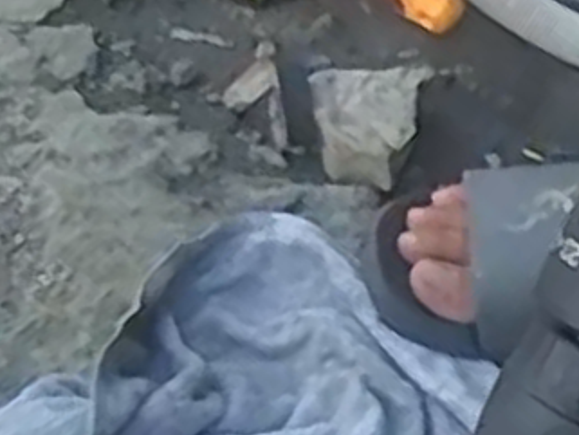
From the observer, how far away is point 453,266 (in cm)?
64.2

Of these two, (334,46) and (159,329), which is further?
(334,46)

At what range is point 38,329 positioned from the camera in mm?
666

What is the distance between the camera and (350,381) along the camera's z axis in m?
0.595

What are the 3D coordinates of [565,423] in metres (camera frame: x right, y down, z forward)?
(0.064, 0.048, 0.282)

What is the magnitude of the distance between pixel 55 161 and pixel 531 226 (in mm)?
289

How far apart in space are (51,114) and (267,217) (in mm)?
177

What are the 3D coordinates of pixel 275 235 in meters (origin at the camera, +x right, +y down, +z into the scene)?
(-0.008, 0.010, 0.668)

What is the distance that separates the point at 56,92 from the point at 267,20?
15.9 cm

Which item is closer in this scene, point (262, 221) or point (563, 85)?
point (262, 221)

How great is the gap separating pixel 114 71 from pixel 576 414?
1.856 feet

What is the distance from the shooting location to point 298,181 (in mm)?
758

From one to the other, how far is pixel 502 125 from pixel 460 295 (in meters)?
0.211

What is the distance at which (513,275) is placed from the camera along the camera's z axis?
63.4 cm

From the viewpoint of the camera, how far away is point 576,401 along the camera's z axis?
0.281 meters

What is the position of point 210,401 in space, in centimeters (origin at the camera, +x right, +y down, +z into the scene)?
(-3.8, 8.7, 57.3)

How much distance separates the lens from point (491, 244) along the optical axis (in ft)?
2.100

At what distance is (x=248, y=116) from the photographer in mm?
795

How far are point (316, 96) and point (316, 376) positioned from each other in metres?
0.224

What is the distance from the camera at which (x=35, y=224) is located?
71.5cm
